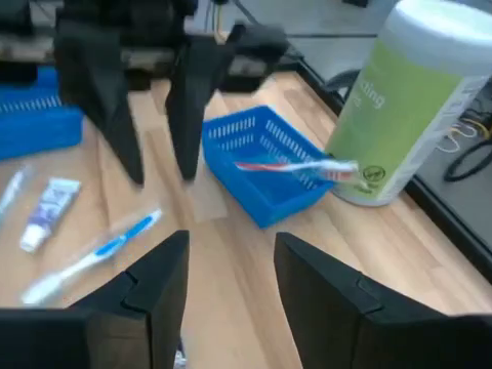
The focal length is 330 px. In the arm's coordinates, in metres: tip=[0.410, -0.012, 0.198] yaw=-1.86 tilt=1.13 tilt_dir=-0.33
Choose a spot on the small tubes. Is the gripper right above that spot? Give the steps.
Small tubes: pixel (49, 213)
Spot straight below the gripper: below the picture
Gap right in the picture ≈ -0.158 m
Gap up in the picture ≈ 0.155 m
Picture right, in the arm's axes = (cos(yaw), sin(yaw)) = (cos(-1.86), sin(-1.86)) = (-0.285, -0.958)
Picture up, in the arm's axes = (-sin(yaw), cos(yaw)) = (0.958, -0.285)
Move = gap right × picture right + gap up × picture up = -0.158 × (-0.285, -0.958) + 0.155 × (0.958, -0.285) = (0.194, 0.107) m
Goal = tip + move = (0.410, -0.012) + (0.194, 0.107) = (0.604, 0.095) m
Distance to move = √(0.194² + 0.107²) = 0.222 m
Lined up (within 0.02 m)? 0.222 ≥ 0.02, so no
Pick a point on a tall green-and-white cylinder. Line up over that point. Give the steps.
Tall green-and-white cylinder: pixel (424, 97)
Spot straight below the gripper: below the picture
Gap right in the picture ≈ 0.196 m
Gap up in the picture ≈ 0.211 m
Picture right, in the arm's axes = (cos(yaw), sin(yaw)) = (cos(-1.86), sin(-1.86)) = (-0.285, -0.958)
Picture up, in the arm's axes = (-sin(yaw), cos(yaw)) = (0.958, -0.285)
Move = gap right × picture right + gap up × picture up = 0.196 × (-0.285, -0.958) + 0.211 × (0.958, -0.285) = (0.146, -0.248) m
Goal = tip + move = (0.410, -0.012) + (0.146, -0.248) = (0.556, -0.260) m
Distance to move = √(0.146² + (-0.248)²) = 0.288 m
Already lined up (within 0.02 m)? 0.288 ≥ 0.02, so no
